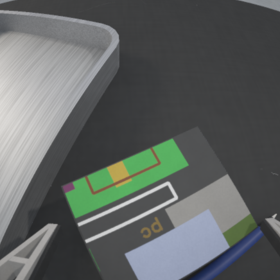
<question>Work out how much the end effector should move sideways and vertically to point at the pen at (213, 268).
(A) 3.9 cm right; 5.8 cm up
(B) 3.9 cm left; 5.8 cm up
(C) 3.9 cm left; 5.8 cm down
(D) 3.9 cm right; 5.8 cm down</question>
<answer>D</answer>
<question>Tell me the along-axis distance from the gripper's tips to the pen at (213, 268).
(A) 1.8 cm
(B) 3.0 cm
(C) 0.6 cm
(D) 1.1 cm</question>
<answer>B</answer>
